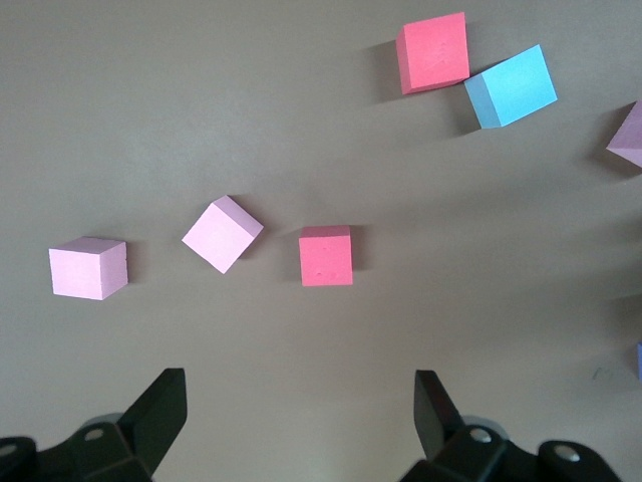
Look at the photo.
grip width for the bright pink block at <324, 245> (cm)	6
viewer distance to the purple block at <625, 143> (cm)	44
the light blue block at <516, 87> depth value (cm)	39
